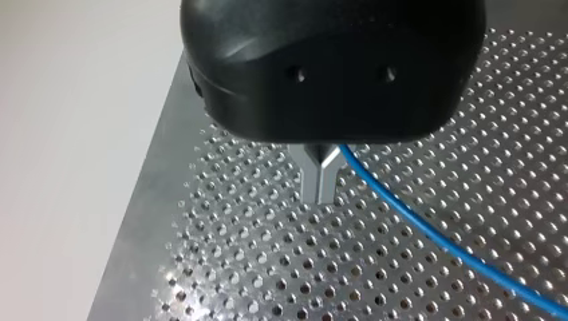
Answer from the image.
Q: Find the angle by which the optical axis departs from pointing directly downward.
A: Approximately 30 deg.
